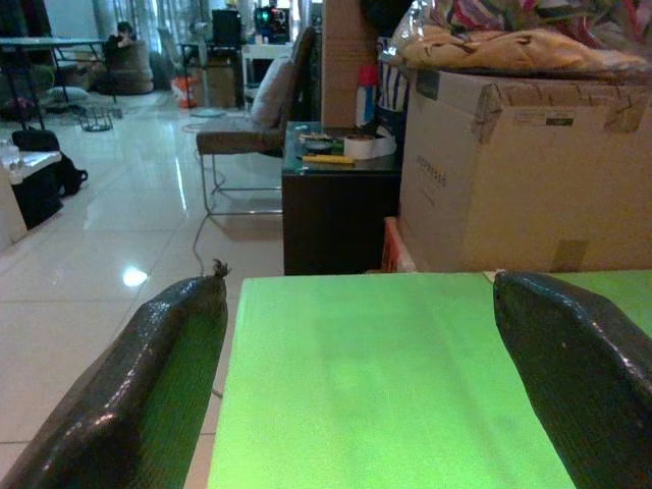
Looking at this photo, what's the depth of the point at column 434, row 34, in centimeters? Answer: I'd say 63.8 centimeters.
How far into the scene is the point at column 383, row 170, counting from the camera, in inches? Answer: Approximately 37.2 inches.
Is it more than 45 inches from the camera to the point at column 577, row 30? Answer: no
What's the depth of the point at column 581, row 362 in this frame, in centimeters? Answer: 7.0 centimeters, roughly.
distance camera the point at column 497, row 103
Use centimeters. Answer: I'd say 48.3 centimeters.
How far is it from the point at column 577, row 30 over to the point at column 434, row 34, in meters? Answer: ~0.194 meters
